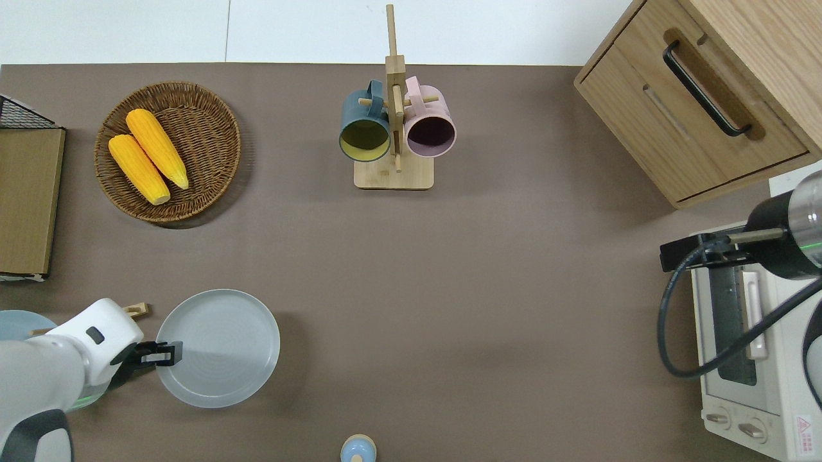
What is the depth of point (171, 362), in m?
0.61
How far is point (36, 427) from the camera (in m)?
0.40
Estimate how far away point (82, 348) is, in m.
0.48
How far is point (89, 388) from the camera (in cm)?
47.9
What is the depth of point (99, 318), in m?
0.50
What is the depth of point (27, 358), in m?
0.41
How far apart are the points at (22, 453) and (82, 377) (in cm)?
9.4
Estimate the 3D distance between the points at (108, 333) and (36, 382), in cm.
8.8
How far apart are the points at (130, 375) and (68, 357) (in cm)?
11.7
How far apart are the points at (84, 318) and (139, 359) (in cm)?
10.6
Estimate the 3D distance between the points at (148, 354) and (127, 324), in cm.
11.1
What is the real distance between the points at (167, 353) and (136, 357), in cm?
4.1
